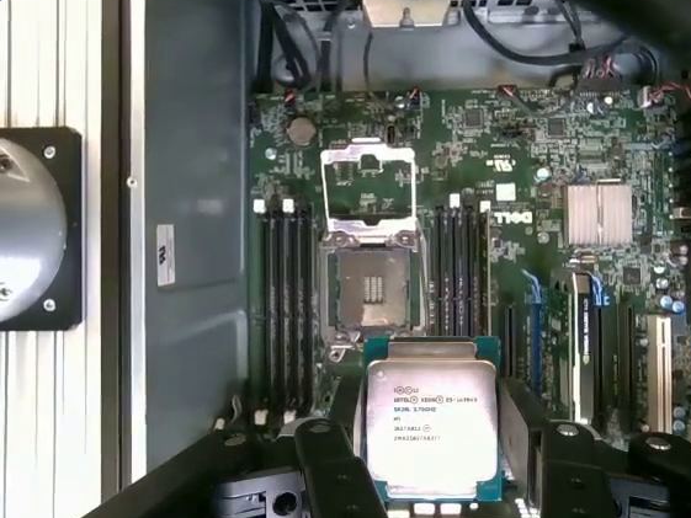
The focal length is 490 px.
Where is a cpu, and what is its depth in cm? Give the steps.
Location: (432, 428)
Edges: (427, 338), (427, 500)
Size in pixels = 500 - 338 = 162 px
True size ≈ 4.9 cm
Depth = focal length * true size / size in pixels = 490 * 4.9 / 162 = 14.8 cm
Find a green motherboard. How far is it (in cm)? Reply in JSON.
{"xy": [554, 163], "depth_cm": 34.4}
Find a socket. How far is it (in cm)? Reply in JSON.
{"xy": [367, 292], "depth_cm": 34.5}
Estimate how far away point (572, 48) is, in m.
0.34
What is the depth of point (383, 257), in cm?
34.3
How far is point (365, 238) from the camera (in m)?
0.34
